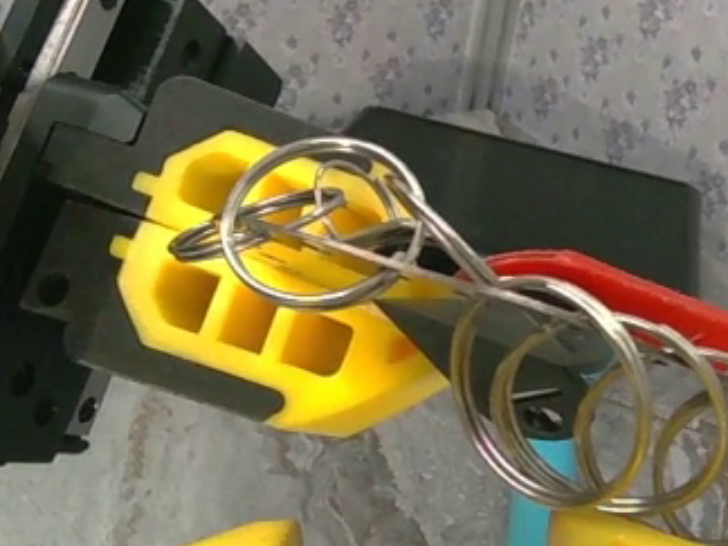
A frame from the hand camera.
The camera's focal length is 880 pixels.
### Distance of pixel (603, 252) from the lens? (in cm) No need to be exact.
About 59 centimetres from the camera.

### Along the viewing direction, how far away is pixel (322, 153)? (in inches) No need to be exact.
Roughly 6 inches from the viewpoint.

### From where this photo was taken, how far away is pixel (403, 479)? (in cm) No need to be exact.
I'd say 49 centimetres.

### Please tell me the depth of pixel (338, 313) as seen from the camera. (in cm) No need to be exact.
I'd estimate 15 centimetres.

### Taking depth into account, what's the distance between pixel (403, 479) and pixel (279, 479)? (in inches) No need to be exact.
Around 3 inches, point to point.

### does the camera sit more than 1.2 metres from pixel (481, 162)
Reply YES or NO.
NO.

